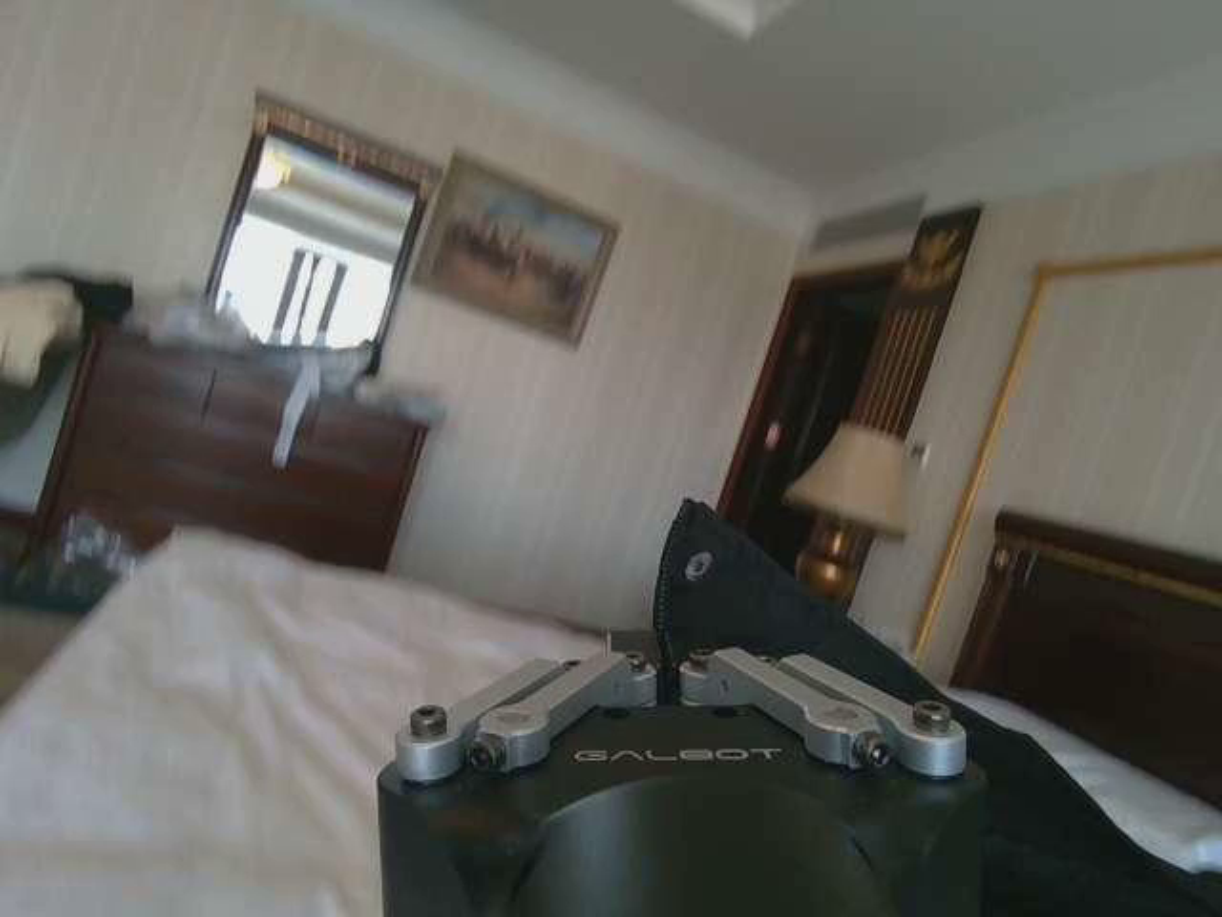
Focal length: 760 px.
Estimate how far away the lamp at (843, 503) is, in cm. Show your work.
Physical size: about 32.0 cm
Endpoints: (806, 473), (880, 533)
Apparent size = sqrt((880 - 806)^2 + (533 - 473)^2) = 95 px
Depth = focal length * physical size / apparent size = 760 * 32.0 / 95 = 256.0 cm
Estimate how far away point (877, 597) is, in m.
2.717
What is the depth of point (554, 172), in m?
3.446
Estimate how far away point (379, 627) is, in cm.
126.6
